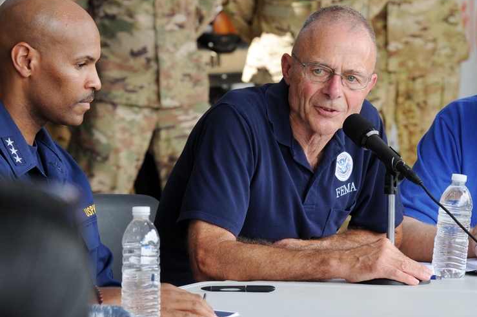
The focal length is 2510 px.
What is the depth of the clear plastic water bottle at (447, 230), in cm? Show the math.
Edges: (459, 173), (447, 278)
Actual size across the line of sight ≈ 23.2 cm
Size in pixels = sqrt((459 - 447)^2 + (278 - 173)^2) = 106 px
Distance = focal length * actual size / size in pixels = 2510 * 23.2 / 106 = 549.4 cm
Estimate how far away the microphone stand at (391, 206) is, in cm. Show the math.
Edges: (393, 171), (387, 238)
Actual size across the line of sight ≈ 13.4 cm
Size in pixels = sqrt((393 - 387)^2 + (238 - 171)^2) = 67 px
Distance = focal length * actual size / size in pixels = 2510 * 13.4 / 67 = 502.0 cm
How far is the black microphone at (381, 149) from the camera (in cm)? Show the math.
Edges: (349, 115), (419, 185)
Actual size across the line of sight ≈ 19.4 cm
Size in pixels = sqrt((419 - 349)^2 + (185 - 115)^2) = 99 px
Distance = focal length * actual size / size in pixels = 2510 * 19.4 / 99 = 491.9 cm
